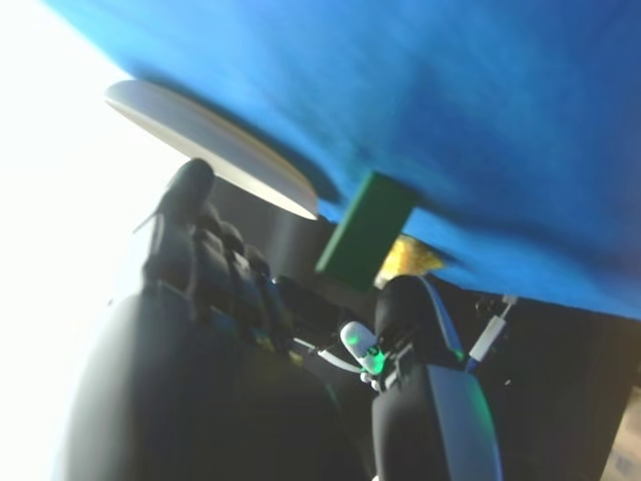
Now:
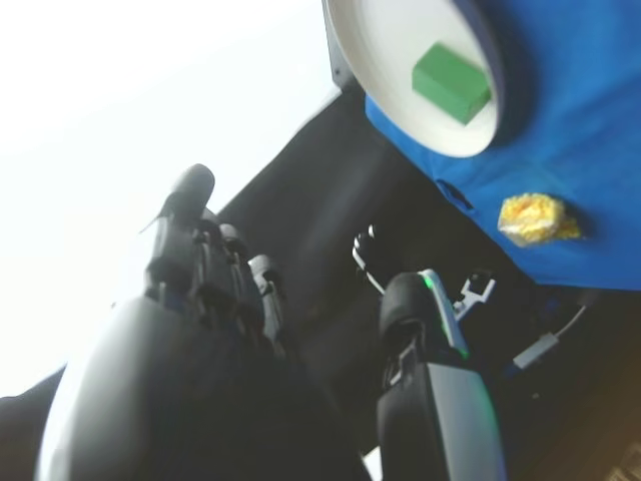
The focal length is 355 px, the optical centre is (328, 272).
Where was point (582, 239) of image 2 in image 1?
[455, 266]
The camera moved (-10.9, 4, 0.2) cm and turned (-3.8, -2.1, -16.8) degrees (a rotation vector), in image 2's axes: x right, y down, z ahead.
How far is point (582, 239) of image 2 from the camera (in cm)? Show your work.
Match in image 1: (455, 266)
Lens distortion: too large to triangulate
Depth by eye ≈ 31.2 cm
